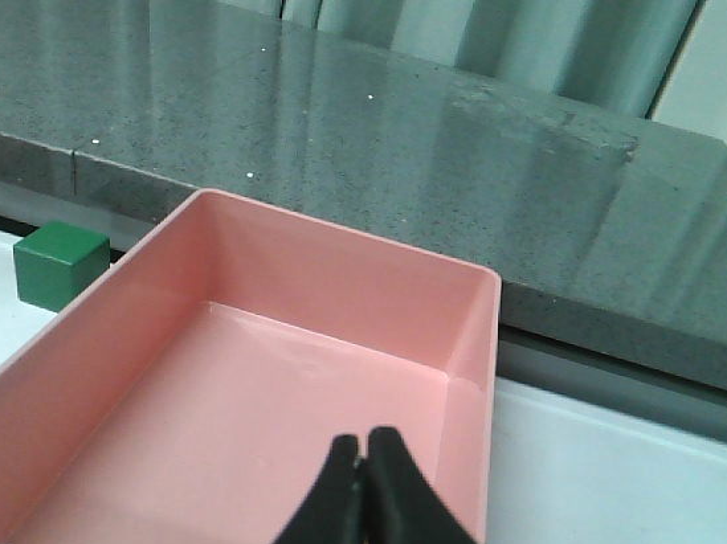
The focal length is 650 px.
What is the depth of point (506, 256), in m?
0.535
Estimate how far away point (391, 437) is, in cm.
11.0
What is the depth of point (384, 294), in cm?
51.1
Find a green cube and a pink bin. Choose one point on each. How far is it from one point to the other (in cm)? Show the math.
Green cube: pixel (61, 257), depth: about 47.9 cm
Pink bin: pixel (134, 457), depth: about 40.4 cm
Gap in the image plane: about 15.2 cm
Depth gap = 47.9 - 40.4 = 7.5 cm
Total distance = sqrt(gap in the image plane^2 + depth gap^2) = sqrt(15.2^2 + 7.5^2) = 16.9 cm
